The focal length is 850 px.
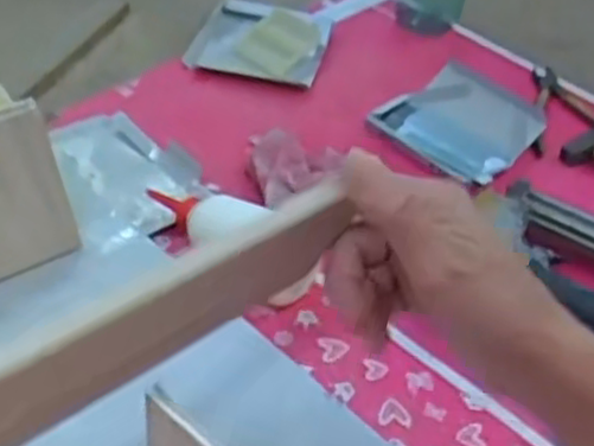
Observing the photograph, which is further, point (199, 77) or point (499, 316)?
point (199, 77)

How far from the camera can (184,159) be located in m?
0.74

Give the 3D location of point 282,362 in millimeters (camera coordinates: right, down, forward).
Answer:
(-10, 95, 582)

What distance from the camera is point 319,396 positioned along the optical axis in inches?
22.47

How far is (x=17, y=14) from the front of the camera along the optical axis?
91.6cm

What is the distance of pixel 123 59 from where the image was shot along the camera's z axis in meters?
0.90

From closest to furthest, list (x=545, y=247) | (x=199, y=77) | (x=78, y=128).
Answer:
(x=545, y=247)
(x=78, y=128)
(x=199, y=77)

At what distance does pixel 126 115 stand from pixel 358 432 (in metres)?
0.39

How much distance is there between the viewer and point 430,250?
13.78 inches

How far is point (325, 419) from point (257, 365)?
5.6 centimetres

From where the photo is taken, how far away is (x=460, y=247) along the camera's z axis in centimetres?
35.7

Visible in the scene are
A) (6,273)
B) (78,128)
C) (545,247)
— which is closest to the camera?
(6,273)

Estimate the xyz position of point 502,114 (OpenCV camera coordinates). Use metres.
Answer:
(0.203, -0.107, 0.847)

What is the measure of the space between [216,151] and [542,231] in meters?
0.31

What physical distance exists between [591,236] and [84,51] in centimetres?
52.4

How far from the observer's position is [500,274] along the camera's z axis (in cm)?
35.5

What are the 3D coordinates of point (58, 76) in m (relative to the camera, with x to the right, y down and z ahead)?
(-0.243, -0.149, 0.855)

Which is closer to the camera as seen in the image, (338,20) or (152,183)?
(152,183)

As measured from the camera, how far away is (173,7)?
3.088ft

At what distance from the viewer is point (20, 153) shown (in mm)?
600

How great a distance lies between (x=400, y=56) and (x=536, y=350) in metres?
0.69

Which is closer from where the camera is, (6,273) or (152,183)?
(6,273)

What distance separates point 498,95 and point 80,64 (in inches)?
16.73
